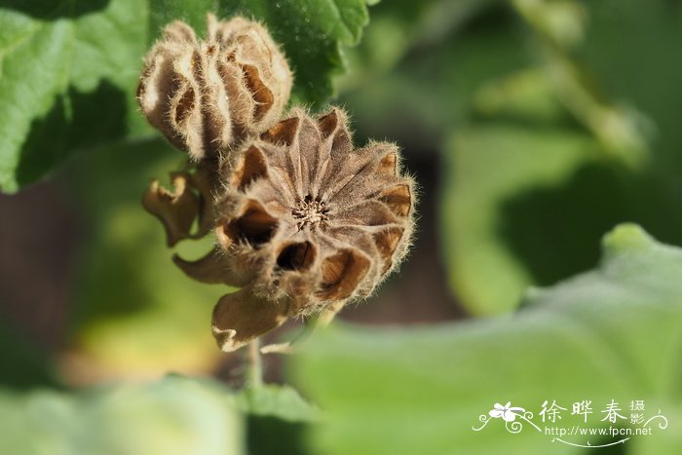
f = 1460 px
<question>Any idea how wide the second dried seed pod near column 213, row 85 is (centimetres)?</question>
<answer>1.5</answer>
